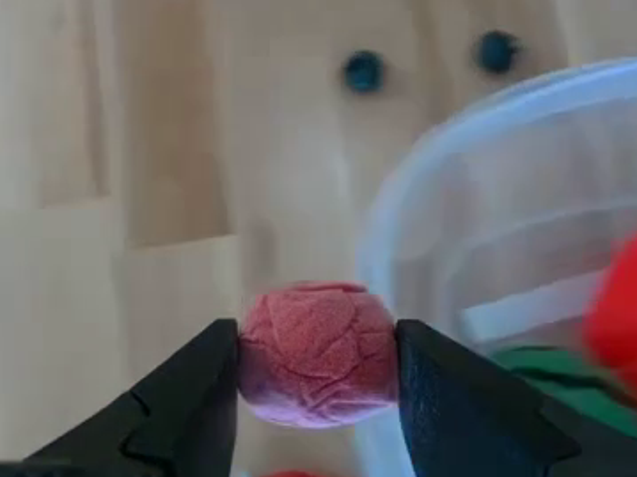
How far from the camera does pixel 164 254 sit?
202 mm

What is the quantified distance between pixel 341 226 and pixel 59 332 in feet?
0.35

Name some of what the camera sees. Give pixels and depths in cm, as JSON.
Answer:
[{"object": "pink raspberry", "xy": [316, 353], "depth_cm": 10.2}, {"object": "tupperware", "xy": [554, 156], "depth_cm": 20.8}]

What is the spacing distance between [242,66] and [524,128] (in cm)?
10.4

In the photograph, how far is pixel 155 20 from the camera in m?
0.22

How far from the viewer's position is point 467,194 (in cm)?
20.5

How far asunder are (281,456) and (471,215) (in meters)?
0.10

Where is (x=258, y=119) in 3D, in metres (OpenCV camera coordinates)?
(-0.022, -0.043, 0.211)

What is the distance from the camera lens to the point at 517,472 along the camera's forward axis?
0.07 m

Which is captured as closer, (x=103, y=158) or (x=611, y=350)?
(x=611, y=350)

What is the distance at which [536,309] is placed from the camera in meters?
0.20

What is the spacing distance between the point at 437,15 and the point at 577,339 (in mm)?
125

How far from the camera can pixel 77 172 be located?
0.21 meters

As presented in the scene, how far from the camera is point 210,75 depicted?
0.700 feet

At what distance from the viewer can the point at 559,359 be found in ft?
0.49

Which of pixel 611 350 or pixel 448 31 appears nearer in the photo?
pixel 611 350

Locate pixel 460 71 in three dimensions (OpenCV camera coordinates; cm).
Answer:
(5.1, -6.0, 21.2)

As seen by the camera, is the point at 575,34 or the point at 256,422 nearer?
the point at 256,422
